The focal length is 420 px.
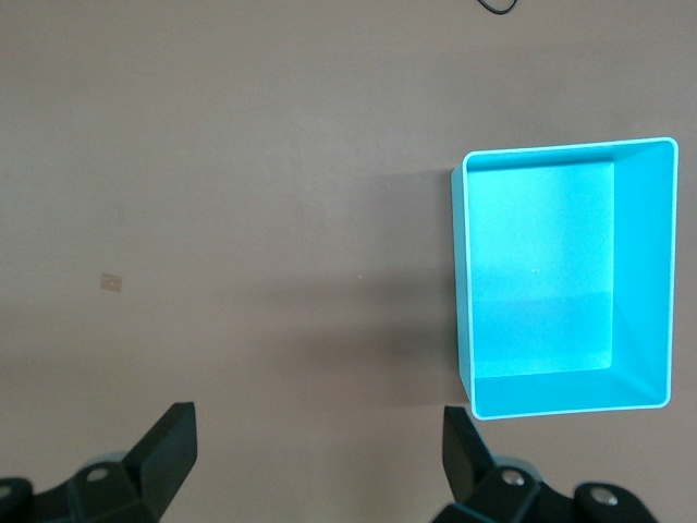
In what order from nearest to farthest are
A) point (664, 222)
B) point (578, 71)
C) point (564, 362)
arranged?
1. point (664, 222)
2. point (578, 71)
3. point (564, 362)

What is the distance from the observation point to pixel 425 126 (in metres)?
0.561

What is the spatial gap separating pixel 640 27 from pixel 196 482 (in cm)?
88.3

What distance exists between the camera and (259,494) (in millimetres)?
629

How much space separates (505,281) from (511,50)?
0.307m

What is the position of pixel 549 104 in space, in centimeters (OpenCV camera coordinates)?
(26.3, -21.1, 55.6)

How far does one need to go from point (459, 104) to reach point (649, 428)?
1.777 feet

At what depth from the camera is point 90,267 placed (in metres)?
0.591

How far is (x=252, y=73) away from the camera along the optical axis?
555 mm

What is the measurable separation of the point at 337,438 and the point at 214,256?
1.043 feet

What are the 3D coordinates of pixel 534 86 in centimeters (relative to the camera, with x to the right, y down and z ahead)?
(24.2, -23.4, 55.3)

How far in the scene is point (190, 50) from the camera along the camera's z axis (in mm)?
552

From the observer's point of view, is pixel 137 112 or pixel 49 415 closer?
pixel 137 112

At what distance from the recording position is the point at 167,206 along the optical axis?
1.898 ft

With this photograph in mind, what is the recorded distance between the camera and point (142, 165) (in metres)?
0.572

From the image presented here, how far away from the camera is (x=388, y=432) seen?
615 millimetres

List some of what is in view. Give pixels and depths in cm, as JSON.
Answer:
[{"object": "robot bases", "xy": [479, 471], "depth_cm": 11.3}]

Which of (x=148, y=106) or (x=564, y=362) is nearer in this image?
(x=148, y=106)
